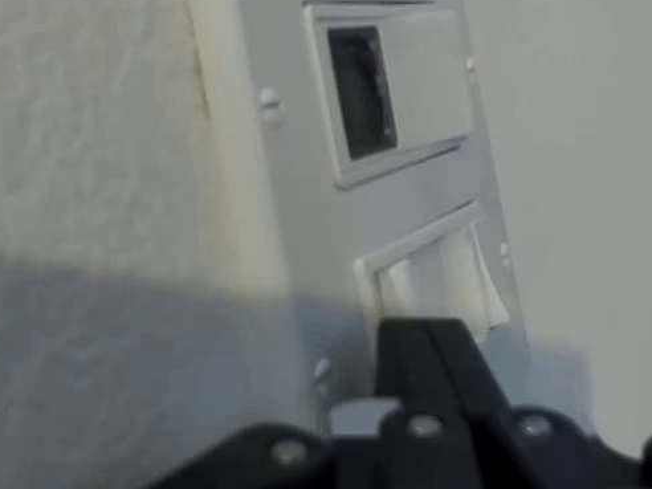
Camera-wise, the spot at <471, 477> or the spot at <630, 3>, which is closer?
the spot at <471, 477>
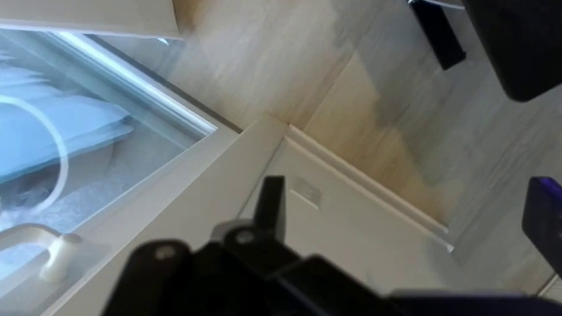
Camera-wise, the spot at <534, 235> or the spot at <196, 113>, which is closer?
the spot at <534, 235>
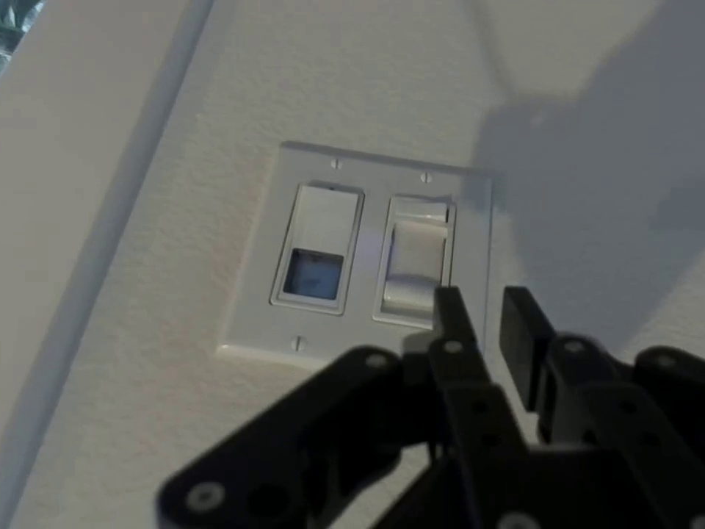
Camera-wise, the spot at <636, 48> or the spot at <150, 286>, which is closer?
the spot at <150, 286>
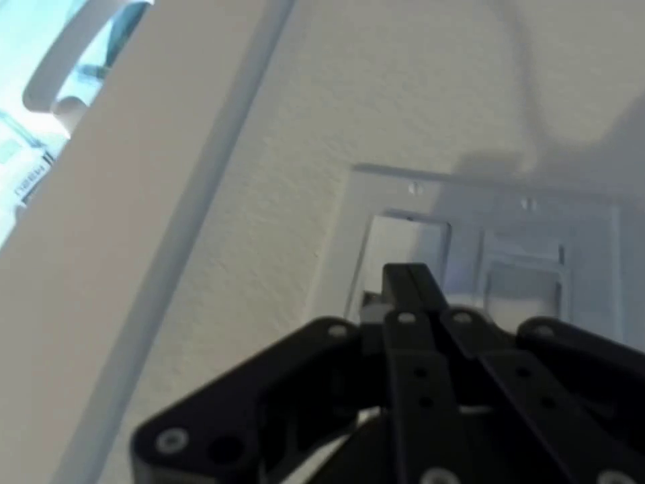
Camera-wise, the spot at <15, 258> or the spot at <611, 416>, which is closer?
the spot at <611, 416>
